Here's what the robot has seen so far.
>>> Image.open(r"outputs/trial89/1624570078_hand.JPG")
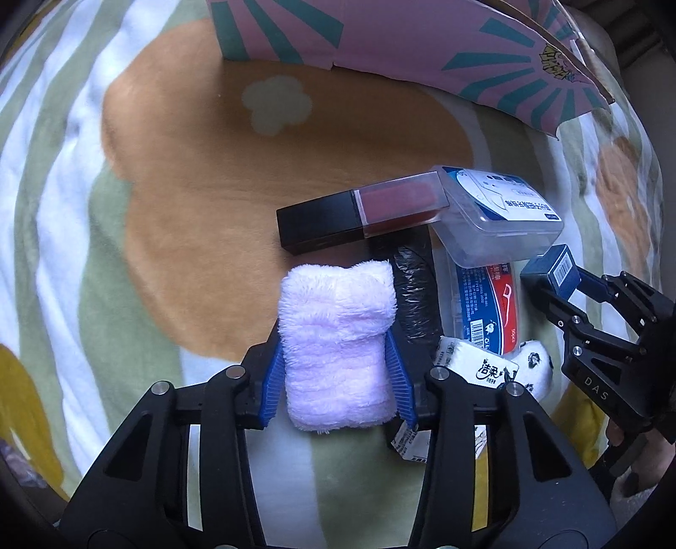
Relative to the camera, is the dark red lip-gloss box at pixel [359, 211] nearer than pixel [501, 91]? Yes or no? Yes.
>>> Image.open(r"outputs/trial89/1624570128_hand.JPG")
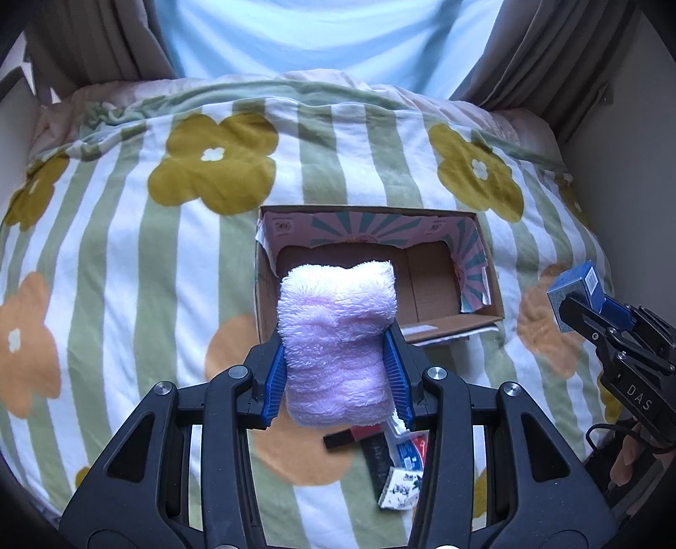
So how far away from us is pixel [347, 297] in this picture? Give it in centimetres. 10.4 cm.
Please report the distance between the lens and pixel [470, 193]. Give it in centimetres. 48.3 cm.
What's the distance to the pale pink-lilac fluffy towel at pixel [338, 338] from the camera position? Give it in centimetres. 10.2 cm.
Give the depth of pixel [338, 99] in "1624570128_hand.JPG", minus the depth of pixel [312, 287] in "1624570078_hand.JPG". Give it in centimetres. 39.4 cm.
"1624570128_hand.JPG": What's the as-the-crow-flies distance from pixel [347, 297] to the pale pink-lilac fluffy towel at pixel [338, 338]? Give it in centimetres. 1.7 cm.
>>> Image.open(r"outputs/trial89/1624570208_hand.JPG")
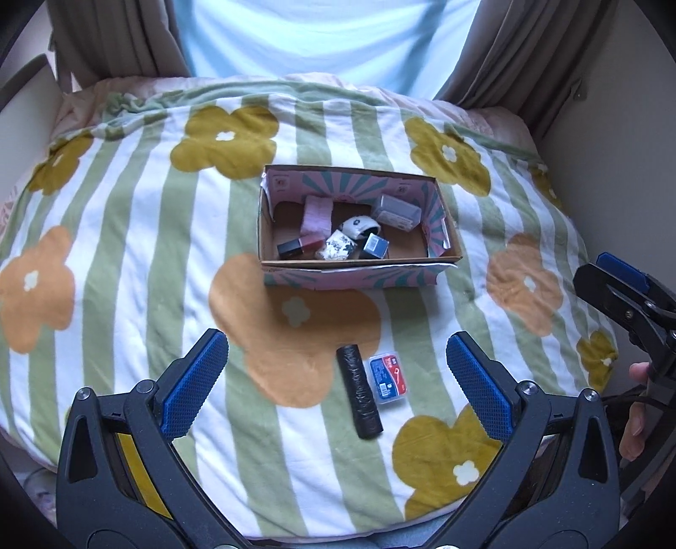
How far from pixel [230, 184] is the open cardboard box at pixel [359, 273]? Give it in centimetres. 29.8 cm.
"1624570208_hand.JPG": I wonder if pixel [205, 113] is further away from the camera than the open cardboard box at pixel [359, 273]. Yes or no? Yes.
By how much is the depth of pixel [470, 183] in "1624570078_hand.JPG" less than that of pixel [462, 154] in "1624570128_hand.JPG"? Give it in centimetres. 39.0 cm.
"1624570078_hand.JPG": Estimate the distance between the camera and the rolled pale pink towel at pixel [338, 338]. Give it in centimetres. 10.0 cm.
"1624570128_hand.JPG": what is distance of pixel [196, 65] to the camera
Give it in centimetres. 60.1 cm.
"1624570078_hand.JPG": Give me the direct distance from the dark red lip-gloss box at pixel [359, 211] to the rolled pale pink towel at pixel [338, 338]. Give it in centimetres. 5.6 cm.
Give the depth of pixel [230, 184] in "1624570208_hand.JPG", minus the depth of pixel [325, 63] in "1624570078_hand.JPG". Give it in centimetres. 31.9 cm.
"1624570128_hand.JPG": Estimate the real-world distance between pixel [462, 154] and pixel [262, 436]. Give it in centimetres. 65.0 cm.
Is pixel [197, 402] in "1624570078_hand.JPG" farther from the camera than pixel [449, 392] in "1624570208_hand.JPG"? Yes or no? No.
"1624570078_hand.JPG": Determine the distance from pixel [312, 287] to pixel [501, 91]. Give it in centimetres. 20.4 cm.
